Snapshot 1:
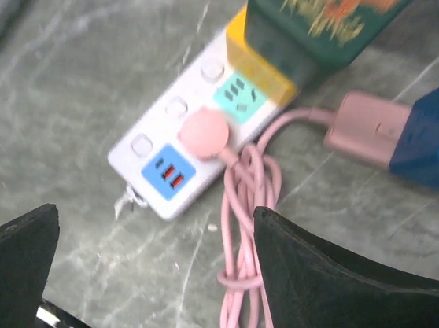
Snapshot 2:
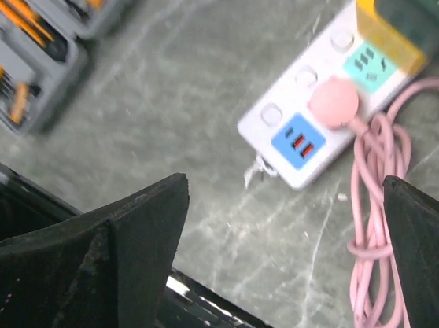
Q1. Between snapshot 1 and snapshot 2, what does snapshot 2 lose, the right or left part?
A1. right

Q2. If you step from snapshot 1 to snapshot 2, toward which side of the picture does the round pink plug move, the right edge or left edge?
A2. right edge

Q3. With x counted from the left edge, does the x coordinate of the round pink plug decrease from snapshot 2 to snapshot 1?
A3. yes

